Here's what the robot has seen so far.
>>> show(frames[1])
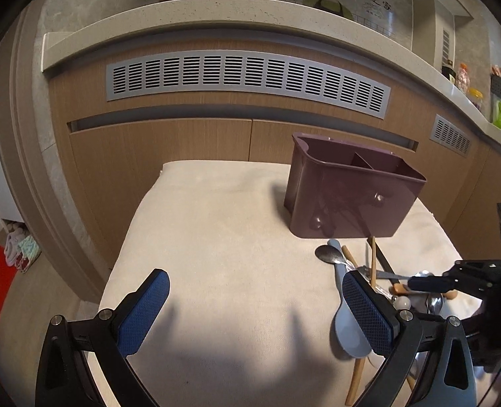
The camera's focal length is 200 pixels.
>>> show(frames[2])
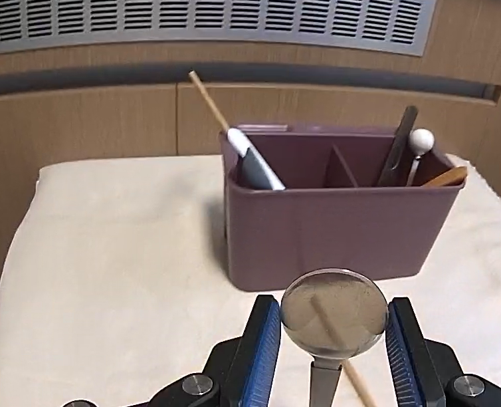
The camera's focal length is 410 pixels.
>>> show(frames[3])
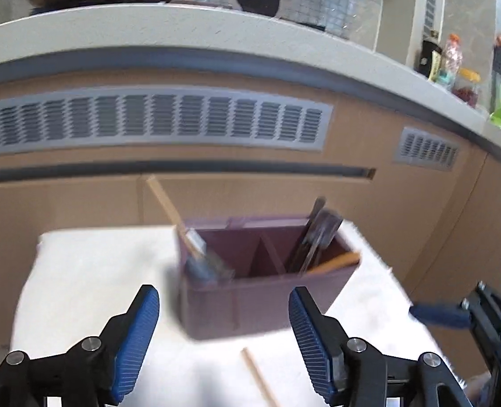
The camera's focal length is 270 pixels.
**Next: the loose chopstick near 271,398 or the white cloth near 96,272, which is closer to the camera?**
The loose chopstick

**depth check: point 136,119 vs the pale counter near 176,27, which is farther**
Point 136,119

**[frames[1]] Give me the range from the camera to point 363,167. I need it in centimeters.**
23.3 cm

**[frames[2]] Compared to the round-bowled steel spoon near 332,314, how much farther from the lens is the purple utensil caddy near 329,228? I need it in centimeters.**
17.3 cm

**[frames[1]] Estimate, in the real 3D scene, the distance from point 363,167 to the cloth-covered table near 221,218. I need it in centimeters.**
19.9 cm

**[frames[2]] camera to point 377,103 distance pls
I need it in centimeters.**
48.0 cm

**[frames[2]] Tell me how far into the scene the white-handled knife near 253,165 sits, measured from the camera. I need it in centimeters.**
26.3 cm

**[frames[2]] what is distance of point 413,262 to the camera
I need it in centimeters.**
33.7 cm

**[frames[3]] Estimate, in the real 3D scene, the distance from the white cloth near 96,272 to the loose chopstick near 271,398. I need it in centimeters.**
26.6 cm

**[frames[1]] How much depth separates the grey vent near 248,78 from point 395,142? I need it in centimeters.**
8.6 cm

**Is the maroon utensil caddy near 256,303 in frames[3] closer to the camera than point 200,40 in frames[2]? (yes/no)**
Yes

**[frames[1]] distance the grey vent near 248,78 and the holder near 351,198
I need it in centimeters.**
26.7 cm

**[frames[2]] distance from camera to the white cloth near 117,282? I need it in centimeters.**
33.0 cm

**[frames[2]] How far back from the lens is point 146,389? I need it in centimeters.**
25.6 cm

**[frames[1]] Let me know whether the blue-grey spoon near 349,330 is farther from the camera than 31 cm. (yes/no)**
No

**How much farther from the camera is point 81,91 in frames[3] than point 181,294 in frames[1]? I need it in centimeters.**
10.6 cm

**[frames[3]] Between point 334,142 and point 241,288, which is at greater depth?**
Point 334,142

